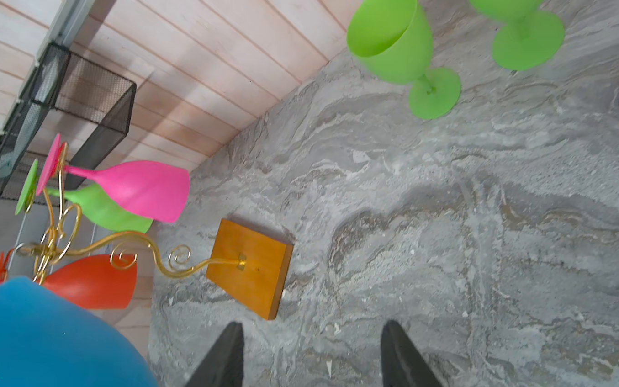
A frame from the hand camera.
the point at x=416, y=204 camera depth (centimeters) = 42.0
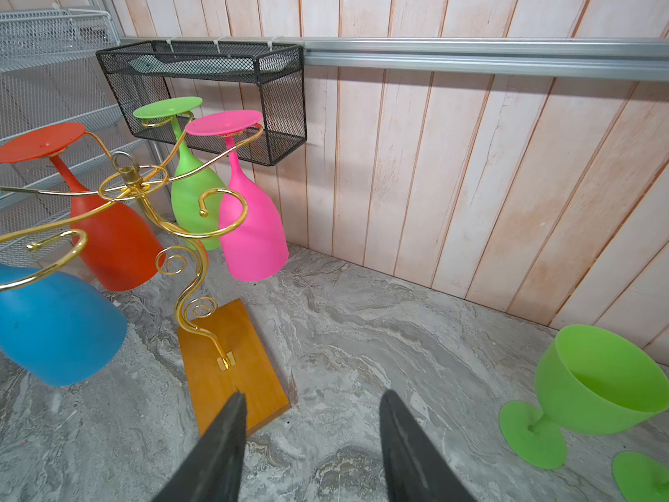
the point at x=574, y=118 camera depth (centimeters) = 37.3
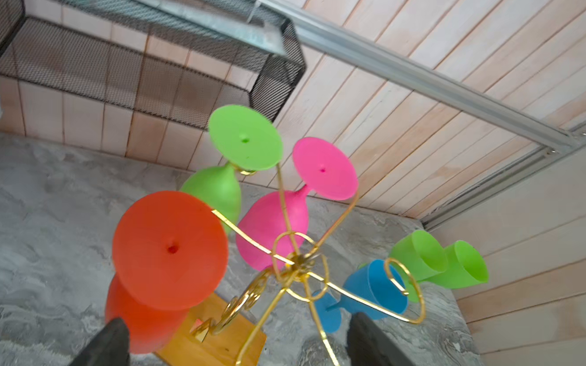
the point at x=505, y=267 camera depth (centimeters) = 88.7
